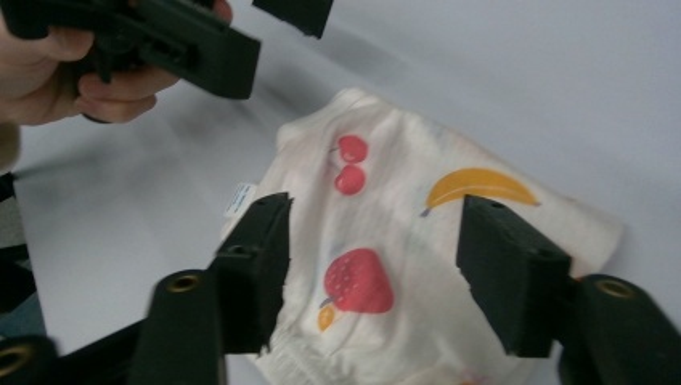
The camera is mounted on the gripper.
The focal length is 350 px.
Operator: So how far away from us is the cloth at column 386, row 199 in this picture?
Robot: 16.2 cm.
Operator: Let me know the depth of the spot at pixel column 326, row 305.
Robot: 14.8 cm.
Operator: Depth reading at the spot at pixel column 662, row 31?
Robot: 17.8 cm.
